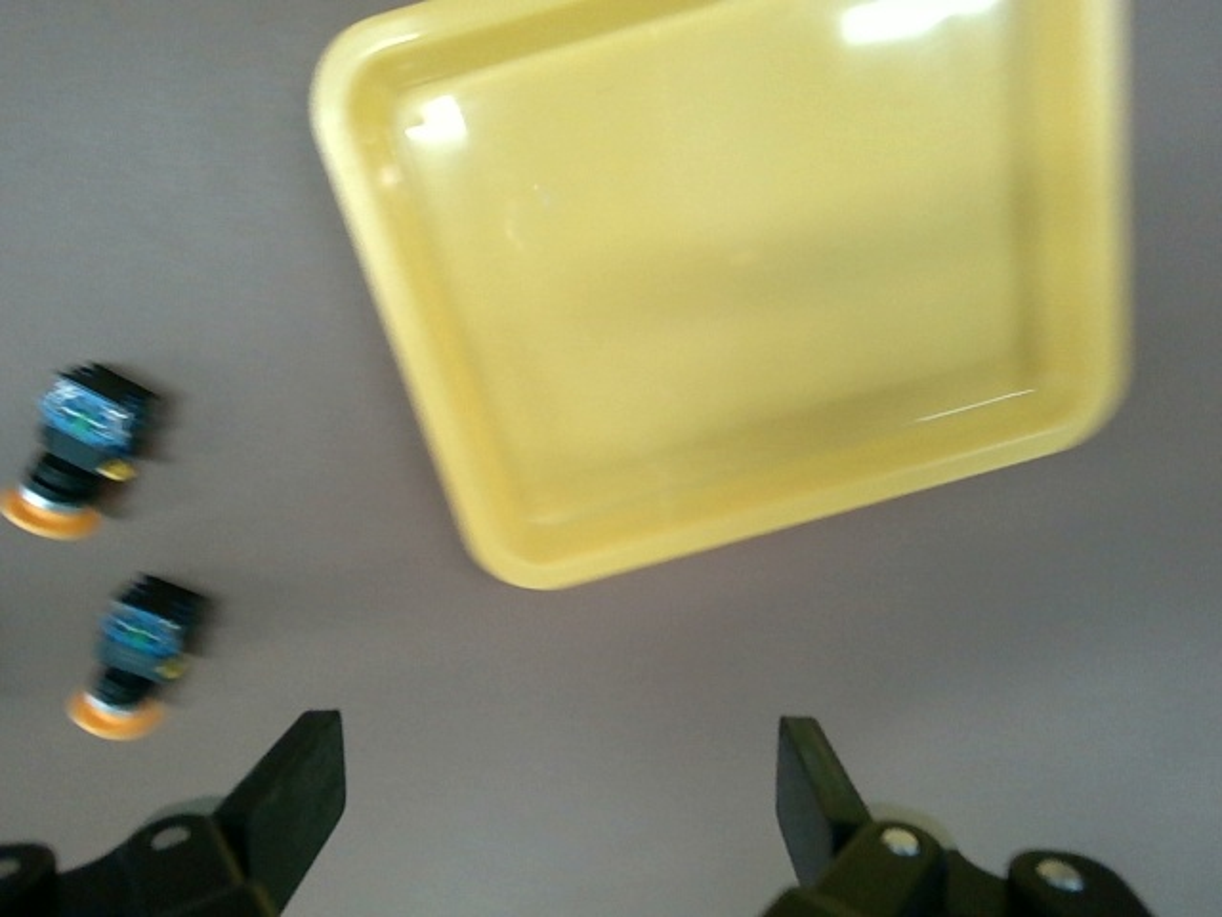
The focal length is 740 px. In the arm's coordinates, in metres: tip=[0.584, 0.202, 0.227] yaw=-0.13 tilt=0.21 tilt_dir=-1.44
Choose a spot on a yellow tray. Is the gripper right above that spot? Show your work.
Yellow tray: pixel (722, 268)
Spot straight below the gripper: (565, 436)
Gap right in the picture ~ 0.079 m
Gap up in the picture ~ 0.084 m
Picture right, in the arm's axes = (cos(yaw), sin(yaw)) = (cos(-0.13), sin(-0.13)) = (0.992, -0.130)
Picture up, in the arm's axes = (-sin(yaw), cos(yaw)) = (0.130, 0.992)
Move = gap right * picture right + gap up * picture up = 0.079 * (0.992, -0.130) + 0.084 * (0.130, 0.992) = (0.089, 0.073) m
New position = tip + move = (0.584, 0.202) + (0.089, 0.073) = (0.673, 0.275) m
Length of the move = sqrt(0.089**2 + 0.073**2) = 0.115 m
Lined up (within 0.02 m)? 0.115 >= 0.02, so no
